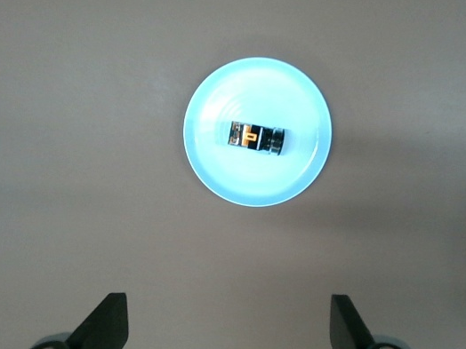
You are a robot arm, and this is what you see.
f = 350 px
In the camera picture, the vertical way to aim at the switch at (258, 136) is up.
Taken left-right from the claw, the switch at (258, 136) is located 0.019 meters right.
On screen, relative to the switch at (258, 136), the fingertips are lower.
